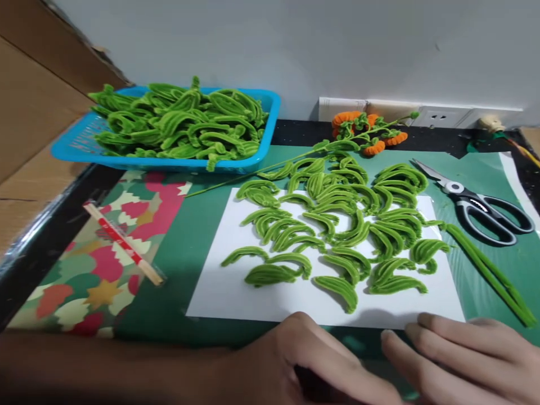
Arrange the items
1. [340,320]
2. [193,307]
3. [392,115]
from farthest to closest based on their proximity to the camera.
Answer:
[392,115] > [193,307] > [340,320]

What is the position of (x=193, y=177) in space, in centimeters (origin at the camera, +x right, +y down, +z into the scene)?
(-11.6, -5.2, 32.4)

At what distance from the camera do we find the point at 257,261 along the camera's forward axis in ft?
0.759

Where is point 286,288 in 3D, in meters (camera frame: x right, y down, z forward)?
(0.020, 0.127, 0.205)

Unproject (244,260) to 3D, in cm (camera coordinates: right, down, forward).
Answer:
(-2.8, 9.5, 23.5)

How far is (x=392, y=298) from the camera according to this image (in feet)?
0.580

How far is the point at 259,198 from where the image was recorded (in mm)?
263

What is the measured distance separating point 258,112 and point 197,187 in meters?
0.179

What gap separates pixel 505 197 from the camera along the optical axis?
7.79 inches

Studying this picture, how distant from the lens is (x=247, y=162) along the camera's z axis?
9.46 inches

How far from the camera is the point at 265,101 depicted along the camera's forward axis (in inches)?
12.24

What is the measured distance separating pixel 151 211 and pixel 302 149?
0.261m

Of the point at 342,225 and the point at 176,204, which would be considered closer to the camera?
the point at 342,225

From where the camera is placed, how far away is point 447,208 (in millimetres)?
207

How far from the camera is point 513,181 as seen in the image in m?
0.201

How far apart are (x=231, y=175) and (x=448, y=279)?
0.349 m

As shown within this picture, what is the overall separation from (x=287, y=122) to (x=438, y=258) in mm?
386

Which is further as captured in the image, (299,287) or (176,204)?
(176,204)

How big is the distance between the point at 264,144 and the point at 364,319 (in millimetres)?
296

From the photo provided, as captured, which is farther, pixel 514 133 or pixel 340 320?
pixel 514 133

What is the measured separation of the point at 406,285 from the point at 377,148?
0.824ft

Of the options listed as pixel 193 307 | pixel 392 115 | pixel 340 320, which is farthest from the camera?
pixel 392 115

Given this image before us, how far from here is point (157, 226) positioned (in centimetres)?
28.7
